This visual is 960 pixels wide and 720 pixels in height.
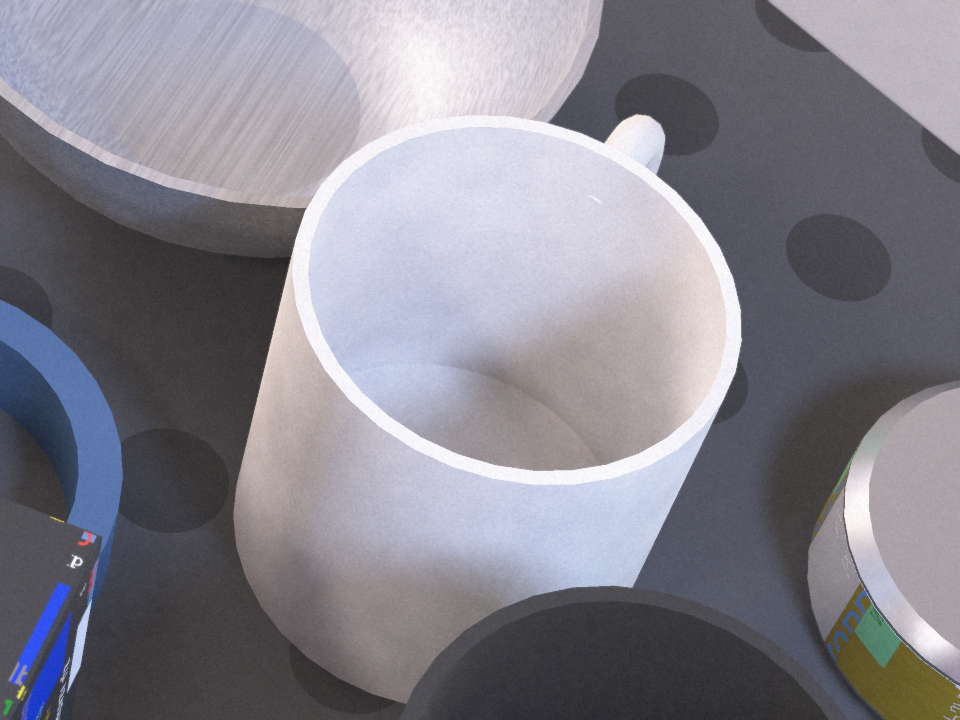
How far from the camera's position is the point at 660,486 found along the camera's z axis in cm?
51.2

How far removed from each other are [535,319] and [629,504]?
87mm

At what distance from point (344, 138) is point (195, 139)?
0.117ft

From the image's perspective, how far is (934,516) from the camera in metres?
0.569

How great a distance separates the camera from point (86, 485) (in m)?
0.544

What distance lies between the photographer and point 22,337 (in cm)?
56.2

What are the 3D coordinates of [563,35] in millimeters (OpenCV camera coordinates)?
(19, -74, 614)

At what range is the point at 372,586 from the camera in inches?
20.77

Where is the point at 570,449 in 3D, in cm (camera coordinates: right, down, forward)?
(2.0, 2.0, 59.9)

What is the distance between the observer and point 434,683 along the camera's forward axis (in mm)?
440

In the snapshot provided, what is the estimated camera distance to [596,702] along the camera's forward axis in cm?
48.5

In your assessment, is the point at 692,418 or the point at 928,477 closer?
the point at 692,418

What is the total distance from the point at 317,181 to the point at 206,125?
30mm

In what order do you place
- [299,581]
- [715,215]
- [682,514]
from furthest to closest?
[715,215], [682,514], [299,581]

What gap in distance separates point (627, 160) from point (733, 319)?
4.2cm

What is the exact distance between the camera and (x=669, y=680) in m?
0.474

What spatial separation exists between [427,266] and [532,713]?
123 millimetres

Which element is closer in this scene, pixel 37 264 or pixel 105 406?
pixel 105 406

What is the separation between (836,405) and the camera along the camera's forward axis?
62.7 cm

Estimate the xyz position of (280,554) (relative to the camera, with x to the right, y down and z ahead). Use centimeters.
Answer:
(-4.1, 3.9, 54.5)

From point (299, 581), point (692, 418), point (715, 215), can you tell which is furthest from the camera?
point (715, 215)

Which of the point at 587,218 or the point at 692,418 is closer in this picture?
the point at 692,418

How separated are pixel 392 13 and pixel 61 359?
14.4 centimetres
